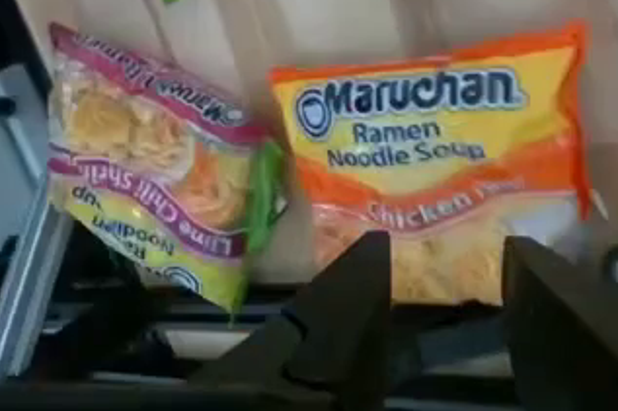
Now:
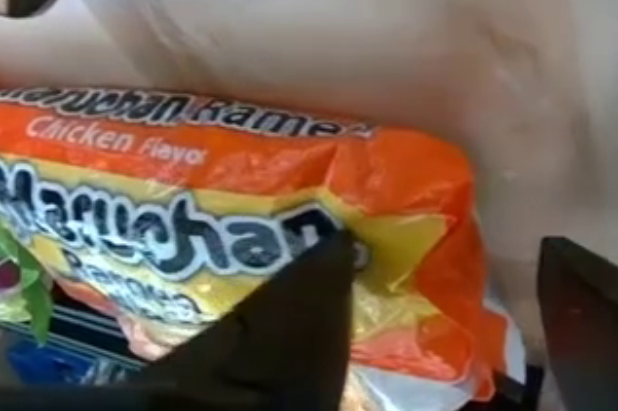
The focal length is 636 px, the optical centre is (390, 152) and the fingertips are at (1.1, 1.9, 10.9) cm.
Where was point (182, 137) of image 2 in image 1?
[437, 55]
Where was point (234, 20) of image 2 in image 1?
[468, 2]
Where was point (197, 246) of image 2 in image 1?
[446, 90]
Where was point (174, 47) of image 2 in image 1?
[431, 26]
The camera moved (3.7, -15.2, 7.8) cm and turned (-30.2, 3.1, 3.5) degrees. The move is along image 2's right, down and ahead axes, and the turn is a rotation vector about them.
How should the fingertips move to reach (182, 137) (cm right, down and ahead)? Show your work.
Same point in image 1: (437, 55)
Lens distortion: small
Without the rotation = (437, 55) rotated by (30.2, -3.1, -3.5) degrees = (390, -362)
Shift in y = -362 − 137 = -499 px
Pixels from centre = -362 − 152 = -514 px
Depth = (focal length × move down − pixels from centre × move ahead) / shift = (636 × (-15.2) − (-514) × 7.8) / (-499) = (-9667.2 − (-4009.2)) / (-499) = -5658 / (-499) = 11.3 cm
Right of the camera = (x − centre x) × depth / focal length = (182 − 390) × 11.3 / 636 = -3.7 cm
Down from the camera = (y − centre y) × depth / focal length = (137 − 152) × 11.3 / 636 = -0.3 cm
Offset = (right, down, depth) − fingertips = (-3.7, -0.3, 11.3) − (1.1, 1.9, 10.9) = (-4.8, -2.2, 0.4) cm
Would the fingertips close on that exact spot? no
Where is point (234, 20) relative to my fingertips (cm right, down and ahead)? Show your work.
Same point in image 1: (468, 2)
Lens distortion: small
Without the rotation = (468, 2) rotated by (30.2, -3.1, -3.5) degrees = (428, -454)
Shift in y = -454 − 20 = -474 px
Pixels from centre = -454 − 152 = -606 px
Depth = (focal length × move down − pixels from centre × move ahead) / shift = (636 × (-15.2) − (-606) × 7.8) / (-474) = (-9667.2 − (-4726.8)) / (-474) = -4940.4 / (-474) = 10.4 cm
Right of the camera = (x − centre x) × depth / focal length = (234 − 390) × 10.4 / 636 = -2.6 cm
Down from the camera = (y − centre y) × depth / focal length = (20 − 152) × 10.4 / 636 = -2.2 cm
Offset = (right, down, depth) − fingertips = (-2.6, -2.2, 10.4) − (1.1, 1.9, 10.9) = (-3.7, -4.1, -0.5) cm
Would the fingertips close on that exact spot? no
